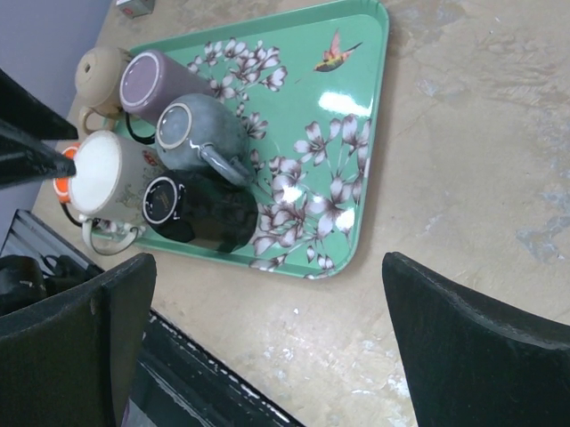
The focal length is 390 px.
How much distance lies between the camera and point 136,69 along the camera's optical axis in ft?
1.551

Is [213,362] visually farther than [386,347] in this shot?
Yes

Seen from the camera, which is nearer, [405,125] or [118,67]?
[405,125]

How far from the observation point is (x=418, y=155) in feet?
1.238

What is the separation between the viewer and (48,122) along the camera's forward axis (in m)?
0.313

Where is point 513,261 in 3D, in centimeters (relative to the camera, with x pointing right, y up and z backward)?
(18.8, -3.9, -32.3)

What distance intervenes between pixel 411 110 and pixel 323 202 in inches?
4.97

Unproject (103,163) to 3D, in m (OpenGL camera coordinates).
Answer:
(-0.206, 0.057, -0.432)

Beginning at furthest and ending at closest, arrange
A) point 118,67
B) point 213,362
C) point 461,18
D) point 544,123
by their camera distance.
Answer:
point 118,67 > point 213,362 > point 461,18 > point 544,123

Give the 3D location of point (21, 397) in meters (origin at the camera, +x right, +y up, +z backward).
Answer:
(-0.049, -0.034, -0.068)

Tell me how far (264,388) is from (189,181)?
234mm

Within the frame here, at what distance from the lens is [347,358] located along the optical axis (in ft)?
1.227

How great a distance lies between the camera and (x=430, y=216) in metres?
0.362

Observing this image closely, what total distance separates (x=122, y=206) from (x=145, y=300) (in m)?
0.330

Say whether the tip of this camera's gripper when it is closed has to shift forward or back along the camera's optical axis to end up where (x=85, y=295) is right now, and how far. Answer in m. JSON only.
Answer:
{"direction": "back", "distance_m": 0.054}

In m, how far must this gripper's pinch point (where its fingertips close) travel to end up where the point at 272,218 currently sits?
0.290

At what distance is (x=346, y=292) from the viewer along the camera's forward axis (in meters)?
0.387

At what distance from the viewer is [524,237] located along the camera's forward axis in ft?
1.057

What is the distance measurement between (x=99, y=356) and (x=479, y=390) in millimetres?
92

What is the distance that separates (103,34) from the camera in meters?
0.695

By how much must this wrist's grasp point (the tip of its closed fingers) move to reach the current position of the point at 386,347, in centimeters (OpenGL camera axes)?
(10.1, -10.7, -20.9)

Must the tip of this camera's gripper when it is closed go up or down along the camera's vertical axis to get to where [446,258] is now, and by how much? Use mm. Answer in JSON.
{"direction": "down", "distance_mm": 23}

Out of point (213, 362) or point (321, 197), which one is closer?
point (321, 197)

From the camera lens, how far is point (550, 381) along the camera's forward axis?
0.199 ft

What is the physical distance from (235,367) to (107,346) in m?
0.357

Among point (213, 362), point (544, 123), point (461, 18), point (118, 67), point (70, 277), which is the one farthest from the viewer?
point (70, 277)

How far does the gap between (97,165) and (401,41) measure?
1.180 ft
